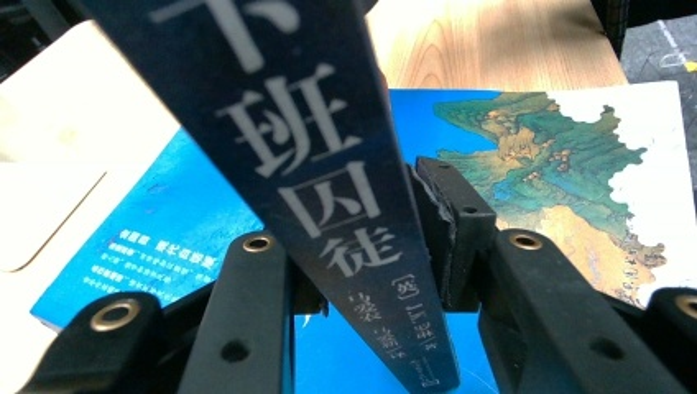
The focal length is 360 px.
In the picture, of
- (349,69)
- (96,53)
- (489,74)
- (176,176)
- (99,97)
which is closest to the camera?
(349,69)

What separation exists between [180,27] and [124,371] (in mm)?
46

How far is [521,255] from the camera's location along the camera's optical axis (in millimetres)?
70

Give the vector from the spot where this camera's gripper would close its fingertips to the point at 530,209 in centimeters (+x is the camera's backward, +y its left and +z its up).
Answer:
(-5.2, -7.5, 0.1)

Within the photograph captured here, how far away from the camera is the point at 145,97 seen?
0.318m

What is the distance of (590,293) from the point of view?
6.0 cm

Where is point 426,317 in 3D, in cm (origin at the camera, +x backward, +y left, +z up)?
(-7.4, -1.7, -2.5)

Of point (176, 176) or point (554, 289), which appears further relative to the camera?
point (176, 176)

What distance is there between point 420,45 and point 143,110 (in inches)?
9.38

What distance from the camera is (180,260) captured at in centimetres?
15.6

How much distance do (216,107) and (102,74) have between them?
0.426 m

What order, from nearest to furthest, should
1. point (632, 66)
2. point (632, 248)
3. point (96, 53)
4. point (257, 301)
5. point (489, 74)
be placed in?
1. point (257, 301)
2. point (632, 248)
3. point (489, 74)
4. point (96, 53)
5. point (632, 66)

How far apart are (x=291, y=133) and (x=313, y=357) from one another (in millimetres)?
120

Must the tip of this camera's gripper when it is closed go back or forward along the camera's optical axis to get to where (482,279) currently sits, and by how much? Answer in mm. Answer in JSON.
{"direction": "back", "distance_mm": 32}

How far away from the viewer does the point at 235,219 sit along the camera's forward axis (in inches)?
6.50

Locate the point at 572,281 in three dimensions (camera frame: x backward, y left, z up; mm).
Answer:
(-63, -40, -15)

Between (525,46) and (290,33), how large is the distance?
0.275 meters

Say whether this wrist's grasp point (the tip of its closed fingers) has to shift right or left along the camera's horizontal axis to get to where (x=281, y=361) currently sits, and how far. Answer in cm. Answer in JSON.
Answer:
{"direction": "left", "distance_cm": 2.0}

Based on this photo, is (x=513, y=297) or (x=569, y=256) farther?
(x=569, y=256)

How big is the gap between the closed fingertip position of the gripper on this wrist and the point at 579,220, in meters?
0.109

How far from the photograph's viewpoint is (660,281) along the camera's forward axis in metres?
0.140

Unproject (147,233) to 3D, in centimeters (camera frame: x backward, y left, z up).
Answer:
(-16.8, 9.5, -1.8)

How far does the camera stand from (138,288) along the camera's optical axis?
0.496ft

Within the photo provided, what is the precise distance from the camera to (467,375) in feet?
0.418

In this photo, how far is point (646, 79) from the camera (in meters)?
1.059

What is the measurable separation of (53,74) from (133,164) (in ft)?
0.800

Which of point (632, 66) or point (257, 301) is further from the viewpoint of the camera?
point (632, 66)
